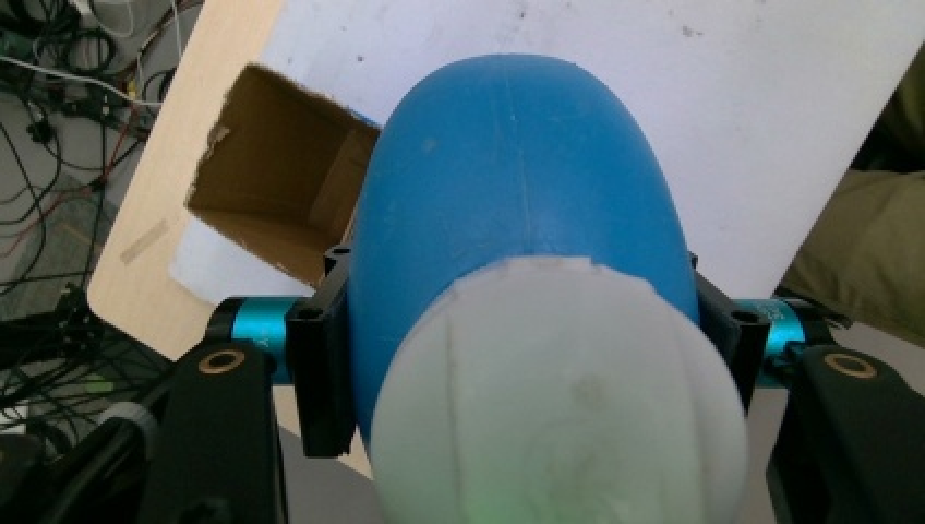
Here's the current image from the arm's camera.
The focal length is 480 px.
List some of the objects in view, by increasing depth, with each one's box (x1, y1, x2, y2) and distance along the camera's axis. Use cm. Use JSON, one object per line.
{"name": "cardboard box", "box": [185, 66, 380, 286], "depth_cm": 36.8}
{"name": "black cable", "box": [61, 28, 118, 79], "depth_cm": 120.5}

